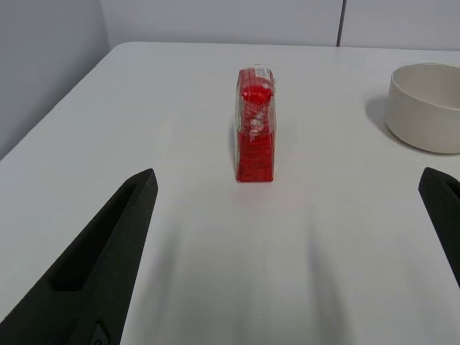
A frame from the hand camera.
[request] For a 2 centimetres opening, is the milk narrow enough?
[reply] nope
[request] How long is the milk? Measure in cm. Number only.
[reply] 9.7
